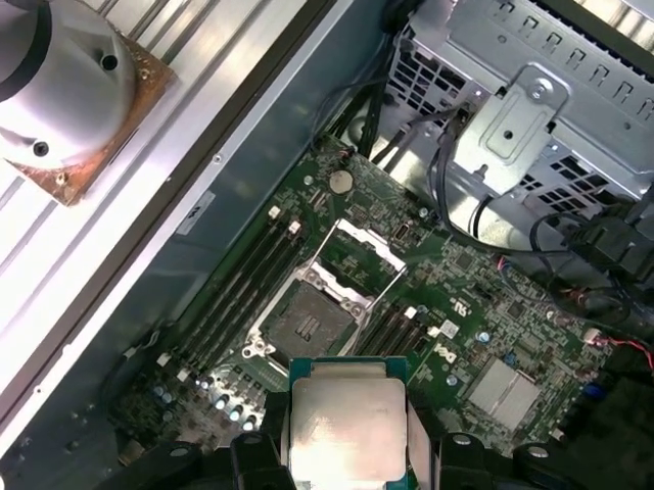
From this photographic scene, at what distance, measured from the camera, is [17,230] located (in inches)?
14.31

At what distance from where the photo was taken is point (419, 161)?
359mm

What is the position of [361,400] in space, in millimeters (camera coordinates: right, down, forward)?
(13, 56, 150)

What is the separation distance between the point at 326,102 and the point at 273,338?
191 millimetres

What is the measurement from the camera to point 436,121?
1.142 ft

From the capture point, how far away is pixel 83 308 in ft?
0.618

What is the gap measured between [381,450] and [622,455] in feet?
0.705

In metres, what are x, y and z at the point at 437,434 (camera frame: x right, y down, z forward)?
(0.033, 0.054, 0.117)

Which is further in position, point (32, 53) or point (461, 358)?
point (461, 358)

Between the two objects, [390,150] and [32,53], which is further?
[390,150]

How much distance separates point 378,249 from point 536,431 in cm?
20.3

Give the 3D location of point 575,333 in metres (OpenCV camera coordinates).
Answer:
(0.208, 0.070, 0.333)

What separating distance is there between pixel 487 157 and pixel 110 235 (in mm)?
319

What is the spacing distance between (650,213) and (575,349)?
0.128m

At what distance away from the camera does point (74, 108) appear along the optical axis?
31.4 centimetres

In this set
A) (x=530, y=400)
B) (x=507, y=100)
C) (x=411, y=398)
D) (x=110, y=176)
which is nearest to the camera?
(x=411, y=398)

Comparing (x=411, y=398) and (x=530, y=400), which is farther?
(x=530, y=400)

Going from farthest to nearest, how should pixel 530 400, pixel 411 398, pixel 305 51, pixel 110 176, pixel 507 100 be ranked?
1. pixel 110 176
2. pixel 530 400
3. pixel 507 100
4. pixel 305 51
5. pixel 411 398

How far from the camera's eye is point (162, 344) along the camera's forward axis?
335 mm

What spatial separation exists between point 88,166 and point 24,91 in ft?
0.284

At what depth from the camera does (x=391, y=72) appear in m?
0.326

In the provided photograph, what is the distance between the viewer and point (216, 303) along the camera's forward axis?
337mm

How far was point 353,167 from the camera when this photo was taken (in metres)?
0.345
